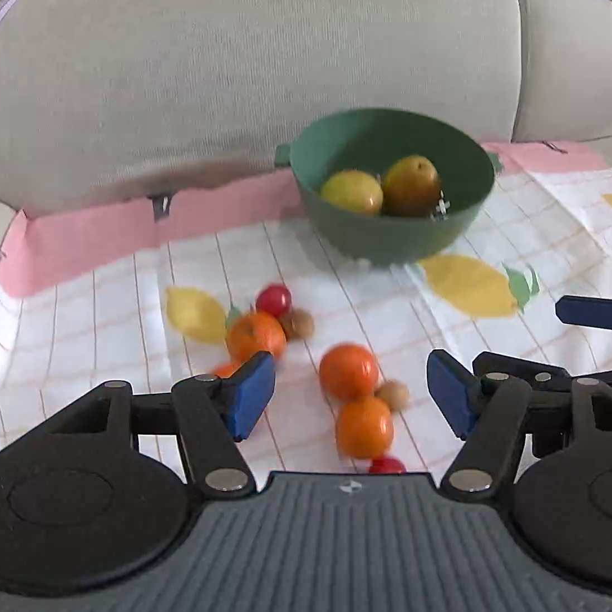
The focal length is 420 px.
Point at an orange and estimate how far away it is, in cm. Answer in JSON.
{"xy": [364, 429], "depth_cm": 25.7}
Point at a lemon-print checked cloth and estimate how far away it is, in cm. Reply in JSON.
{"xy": [77, 306], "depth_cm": 32.9}
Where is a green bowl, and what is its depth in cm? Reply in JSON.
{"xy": [370, 141], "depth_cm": 45.7}
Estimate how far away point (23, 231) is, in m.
0.391
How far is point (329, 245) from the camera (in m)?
0.400
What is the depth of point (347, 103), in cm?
48.9
